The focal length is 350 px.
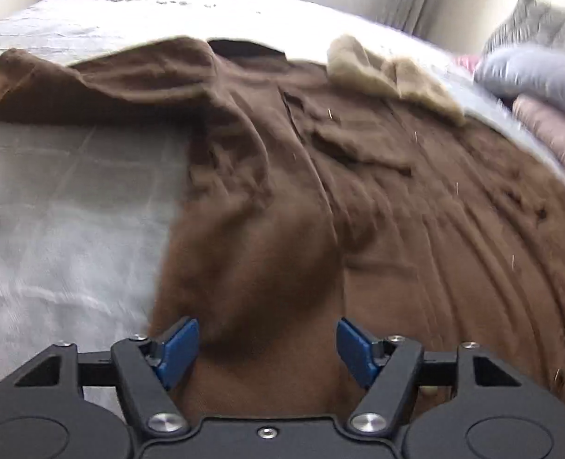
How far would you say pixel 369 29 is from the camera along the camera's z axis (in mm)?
1186

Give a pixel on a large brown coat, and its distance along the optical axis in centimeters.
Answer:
[366,205], 26.9 centimeters

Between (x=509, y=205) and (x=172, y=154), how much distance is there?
14.73 inches

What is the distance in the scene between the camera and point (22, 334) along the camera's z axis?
140 mm

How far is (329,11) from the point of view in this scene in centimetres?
128.5

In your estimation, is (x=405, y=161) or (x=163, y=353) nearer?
(x=163, y=353)

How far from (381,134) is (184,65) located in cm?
24.6

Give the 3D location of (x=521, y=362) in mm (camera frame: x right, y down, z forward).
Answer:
(179, 96, 196)

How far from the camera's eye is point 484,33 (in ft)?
5.649

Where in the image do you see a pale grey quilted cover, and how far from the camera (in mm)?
(17,205), 195 mm

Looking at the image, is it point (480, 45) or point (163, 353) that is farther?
point (480, 45)

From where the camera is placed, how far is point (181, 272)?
0.183m

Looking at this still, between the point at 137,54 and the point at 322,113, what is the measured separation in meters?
0.234

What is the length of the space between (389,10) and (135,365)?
9.078ft

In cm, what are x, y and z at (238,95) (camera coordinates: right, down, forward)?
(-4.4, -13.9, 34.0)

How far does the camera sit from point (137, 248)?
204 mm

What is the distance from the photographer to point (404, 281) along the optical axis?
0.217 meters

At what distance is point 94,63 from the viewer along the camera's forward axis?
339mm

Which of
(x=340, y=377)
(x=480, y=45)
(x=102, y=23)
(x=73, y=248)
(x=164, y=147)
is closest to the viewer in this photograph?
(x=340, y=377)

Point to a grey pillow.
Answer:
(561, 84)

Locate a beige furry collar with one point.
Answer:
(390,71)
